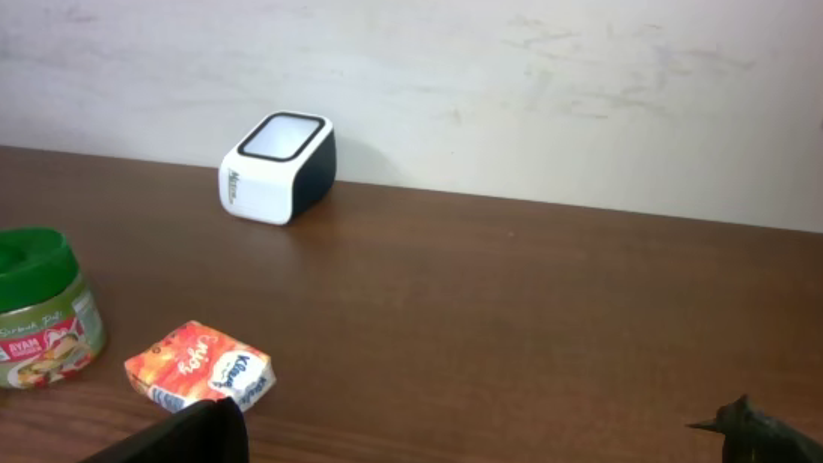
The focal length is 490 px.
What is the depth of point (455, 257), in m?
0.488
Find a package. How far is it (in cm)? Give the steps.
Position in the image: (199, 366)
Edge pixels: (125, 366), (270, 366)
Size in pixels = 270 - 125 = 145 px
Real size ≈ 8.8 cm
Distance from the camera = focal length * real size / size in pixels = 490 * 8.8 / 145 = 29.7 cm
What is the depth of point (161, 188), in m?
0.581
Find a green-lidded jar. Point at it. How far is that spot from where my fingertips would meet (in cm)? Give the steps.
Where the fingertips would meet: at (470, 431), depth ≈ 9.5 cm
Green-lidded jar: at (48, 329), depth ≈ 29.5 cm
Ahead = object depth - fingertip depth = 29.5 - 9.5 = 20.0 cm
Right of the fingertips ≈ -25.8 cm
Down from the fingertips ≈ 1.3 cm
Total distance = sqrt(ahead^2 + right^2 + down^2) = sqrt(20.0^2 + (-25.8)^2 + 1.3^2) = 32.7 cm
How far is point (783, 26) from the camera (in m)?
0.498
